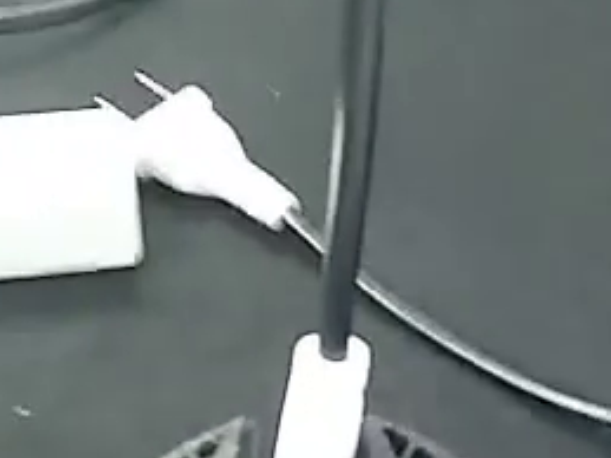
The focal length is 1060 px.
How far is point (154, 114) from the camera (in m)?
0.23
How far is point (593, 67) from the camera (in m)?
0.27
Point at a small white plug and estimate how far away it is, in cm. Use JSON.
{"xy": [187, 145], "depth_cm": 22.6}
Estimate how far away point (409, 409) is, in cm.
20.4
